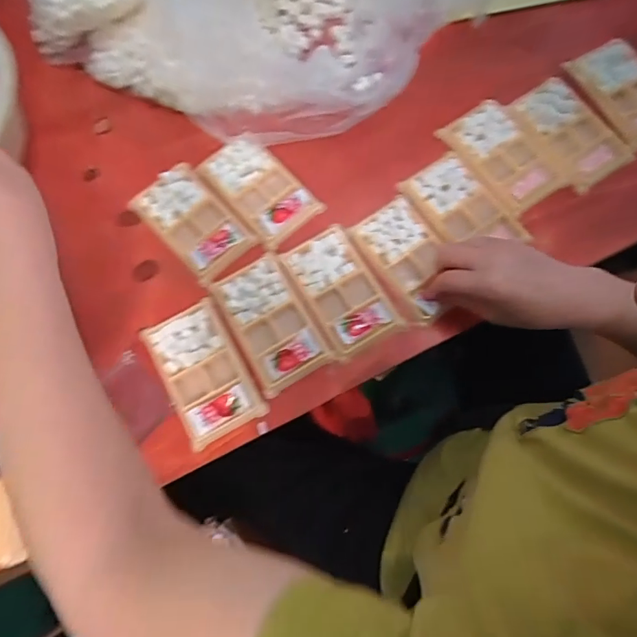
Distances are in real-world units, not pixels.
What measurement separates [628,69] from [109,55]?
628 millimetres

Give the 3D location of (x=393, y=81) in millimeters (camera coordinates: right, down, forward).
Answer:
(87, -272, 528)

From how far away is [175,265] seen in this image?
0.51m

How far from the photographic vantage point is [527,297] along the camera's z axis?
0.40 meters

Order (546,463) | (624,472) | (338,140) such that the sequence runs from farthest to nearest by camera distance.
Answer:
(338,140)
(546,463)
(624,472)

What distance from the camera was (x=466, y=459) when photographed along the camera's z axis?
46.8 centimetres

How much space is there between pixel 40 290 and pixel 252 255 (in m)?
0.24

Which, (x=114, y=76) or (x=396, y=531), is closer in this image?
(x=396, y=531)

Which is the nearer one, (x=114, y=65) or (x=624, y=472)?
(x=624, y=472)

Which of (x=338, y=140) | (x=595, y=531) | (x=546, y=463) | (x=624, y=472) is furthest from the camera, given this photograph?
(x=338, y=140)

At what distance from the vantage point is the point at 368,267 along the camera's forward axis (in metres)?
0.49

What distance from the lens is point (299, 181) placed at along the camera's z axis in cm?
52.6

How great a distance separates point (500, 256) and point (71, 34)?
0.58 meters

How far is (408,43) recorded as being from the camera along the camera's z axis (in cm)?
54.8

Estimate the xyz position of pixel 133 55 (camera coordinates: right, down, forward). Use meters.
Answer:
(-0.223, -0.316, 0.551)

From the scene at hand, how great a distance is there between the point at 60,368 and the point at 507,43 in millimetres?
615

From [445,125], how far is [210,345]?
37.4cm

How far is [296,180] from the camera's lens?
0.52 metres

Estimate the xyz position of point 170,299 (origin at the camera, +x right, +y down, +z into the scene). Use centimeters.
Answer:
(-16.1, -2.1, 50.0)

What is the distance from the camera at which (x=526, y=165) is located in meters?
0.52

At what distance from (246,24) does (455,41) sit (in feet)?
0.84

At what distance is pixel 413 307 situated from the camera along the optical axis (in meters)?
0.48

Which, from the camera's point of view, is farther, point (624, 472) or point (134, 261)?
point (134, 261)
